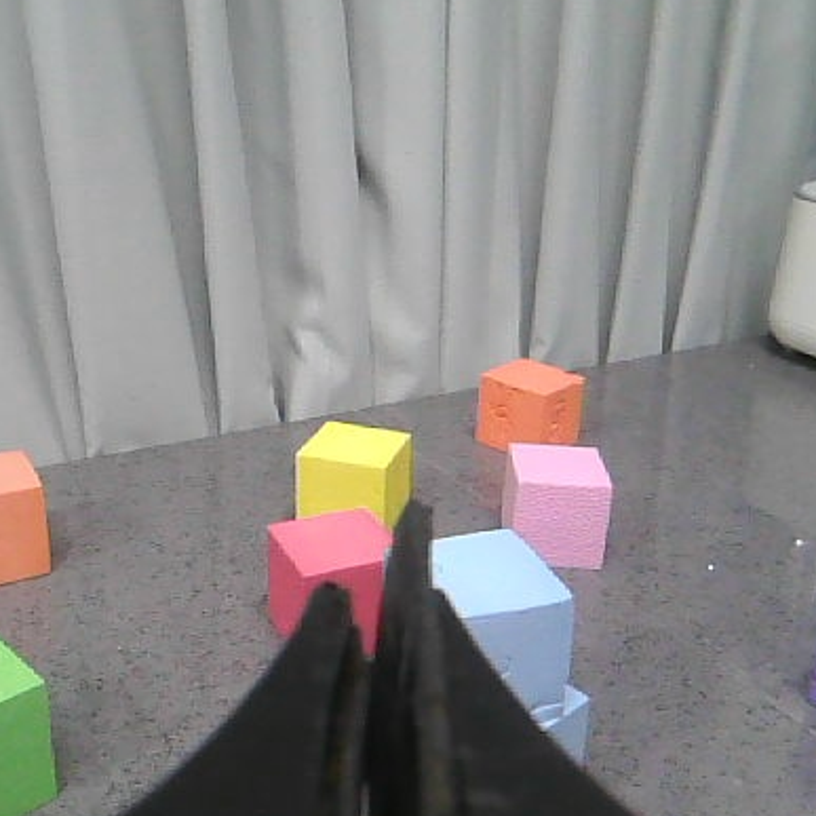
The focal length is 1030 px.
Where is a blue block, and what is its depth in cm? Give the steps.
Pixel: (517, 608)
Edges: (463, 535), (568, 678)
Size in pixels = √((568 - 463)² + (678 - 535)²) = 177 px
True size ≈ 7.4 cm
Depth = focal length × true size / size in pixels = 1030 × 7.4 / 177 = 43.1 cm
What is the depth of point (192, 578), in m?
0.641
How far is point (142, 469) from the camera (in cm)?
78.4
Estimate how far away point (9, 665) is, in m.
0.454
